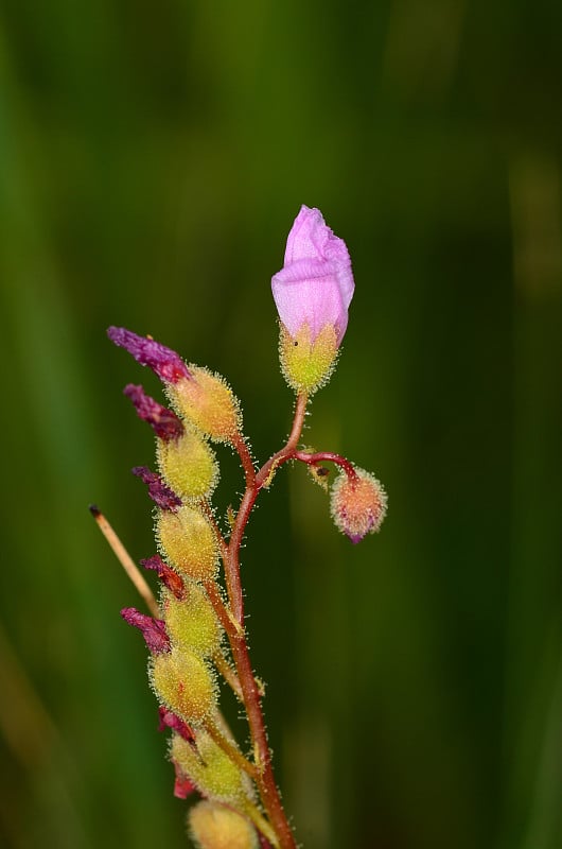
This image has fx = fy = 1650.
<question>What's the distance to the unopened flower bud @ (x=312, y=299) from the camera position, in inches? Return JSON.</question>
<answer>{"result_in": 3.7}</answer>
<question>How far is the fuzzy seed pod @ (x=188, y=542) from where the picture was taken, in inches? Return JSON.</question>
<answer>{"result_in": 3.5}</answer>
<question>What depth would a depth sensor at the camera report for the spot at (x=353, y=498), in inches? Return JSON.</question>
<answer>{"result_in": 3.7}</answer>
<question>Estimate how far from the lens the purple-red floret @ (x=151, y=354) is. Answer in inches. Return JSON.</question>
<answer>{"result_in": 3.6}</answer>
